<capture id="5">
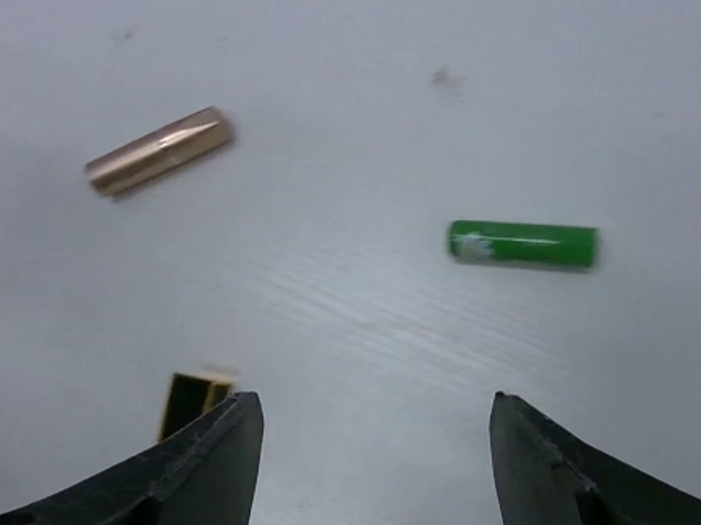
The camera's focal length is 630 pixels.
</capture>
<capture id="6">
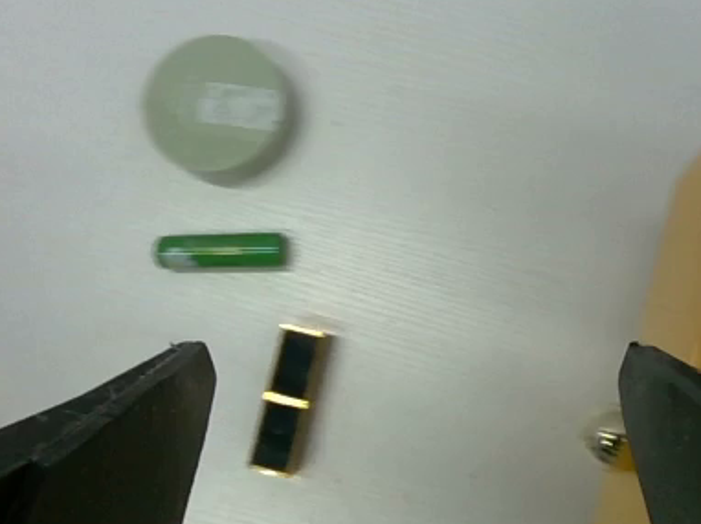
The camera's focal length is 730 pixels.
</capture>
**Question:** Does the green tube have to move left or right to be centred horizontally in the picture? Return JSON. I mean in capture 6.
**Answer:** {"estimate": "right"}

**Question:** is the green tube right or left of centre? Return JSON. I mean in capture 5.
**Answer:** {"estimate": "right"}

